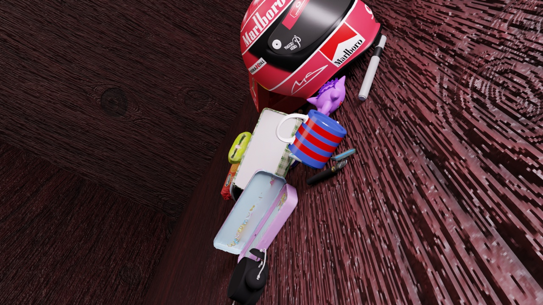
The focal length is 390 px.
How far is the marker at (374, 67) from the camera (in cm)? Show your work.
Opposite edges: (383, 35), (361, 100)
Physical span parallel to the image plane ≈ 12.3 cm
Span in pixels = √((383 - 361)² + (100 - 35)²) = 69 px
Distance = focal length · physical span / span in pixels = 390 · 12.3 / 69 = 69.5 cm
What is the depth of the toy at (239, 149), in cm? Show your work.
Opposite edges: (246, 131), (231, 163)
Physical span parallel to the image plane ≈ 9.2 cm
Span in pixels = √((246 - 231)² + (163 - 131)²) = 35 px
Distance = focal length · physical span / span in pixels = 390 · 9.2 / 35 = 102.5 cm
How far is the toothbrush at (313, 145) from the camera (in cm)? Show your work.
Opposite edges: (294, 136), (327, 161)
Physical span parallel to the image plane ≈ 8.5 cm
Span in pixels = √((327 - 294)² + (161 - 136)²) = 41 px
Distance = focal length · physical span / span in pixels = 390 · 8.5 / 41 = 80.9 cm
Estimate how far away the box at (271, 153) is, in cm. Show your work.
Opposite edges: (275, 110), (242, 189)
Physical span parallel to the image plane ≈ 19.9 cm
Span in pixels = √((275 - 242)² + (189 - 110)²) = 86 px
Distance = focal length · physical span / span in pixels = 390 · 19.9 / 86 = 90.2 cm
